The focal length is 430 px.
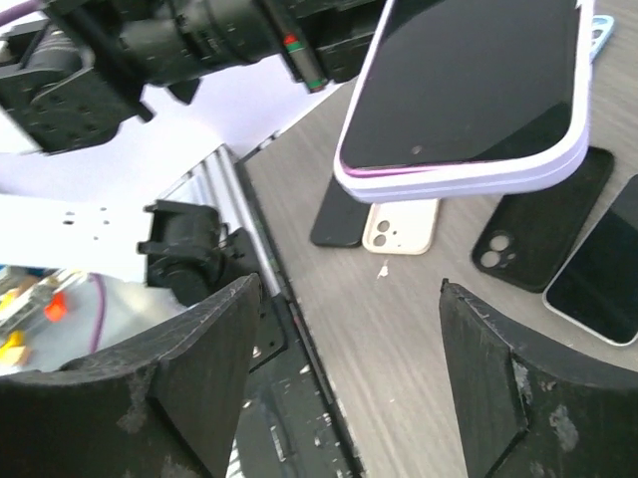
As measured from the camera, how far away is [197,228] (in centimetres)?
43.9

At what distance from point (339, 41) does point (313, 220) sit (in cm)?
34.2

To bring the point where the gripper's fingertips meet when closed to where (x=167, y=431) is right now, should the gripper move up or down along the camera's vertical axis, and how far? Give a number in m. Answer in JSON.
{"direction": "down", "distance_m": 0.018}

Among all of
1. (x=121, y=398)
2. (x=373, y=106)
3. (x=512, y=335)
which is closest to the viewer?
(x=121, y=398)

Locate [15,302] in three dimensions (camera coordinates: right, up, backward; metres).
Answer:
(-0.513, -0.108, -0.772)

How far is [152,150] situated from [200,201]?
117mm

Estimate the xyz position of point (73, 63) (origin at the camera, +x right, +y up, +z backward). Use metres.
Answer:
(-0.141, 0.102, -0.261)

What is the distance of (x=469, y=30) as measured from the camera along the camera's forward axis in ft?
0.47

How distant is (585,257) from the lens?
334 millimetres

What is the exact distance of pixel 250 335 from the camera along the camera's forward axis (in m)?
0.14

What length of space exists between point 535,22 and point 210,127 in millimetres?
650

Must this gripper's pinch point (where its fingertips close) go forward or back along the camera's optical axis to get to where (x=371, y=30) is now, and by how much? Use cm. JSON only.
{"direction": "forward", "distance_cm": 4.6}

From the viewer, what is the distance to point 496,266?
1.240 ft

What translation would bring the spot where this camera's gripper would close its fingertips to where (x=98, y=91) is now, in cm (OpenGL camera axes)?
(-13.8, 10.4, -11.3)

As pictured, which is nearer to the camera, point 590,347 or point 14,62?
point 14,62

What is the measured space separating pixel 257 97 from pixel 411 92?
605 mm

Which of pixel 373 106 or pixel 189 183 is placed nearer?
pixel 373 106

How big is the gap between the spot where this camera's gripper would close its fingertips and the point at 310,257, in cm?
36.2

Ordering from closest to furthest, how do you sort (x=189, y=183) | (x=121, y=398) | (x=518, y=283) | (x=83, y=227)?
(x=121, y=398) < (x=518, y=283) < (x=83, y=227) < (x=189, y=183)

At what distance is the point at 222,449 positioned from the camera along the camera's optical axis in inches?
4.52

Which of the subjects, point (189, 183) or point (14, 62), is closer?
point (14, 62)

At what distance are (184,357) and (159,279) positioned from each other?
359 mm

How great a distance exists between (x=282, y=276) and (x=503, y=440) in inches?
17.49

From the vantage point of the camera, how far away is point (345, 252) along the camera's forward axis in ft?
1.59

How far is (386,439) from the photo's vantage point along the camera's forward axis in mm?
360

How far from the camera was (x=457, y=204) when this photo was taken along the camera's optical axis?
435mm

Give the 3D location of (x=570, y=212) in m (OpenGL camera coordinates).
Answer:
(0.223, 0.024, -0.363)
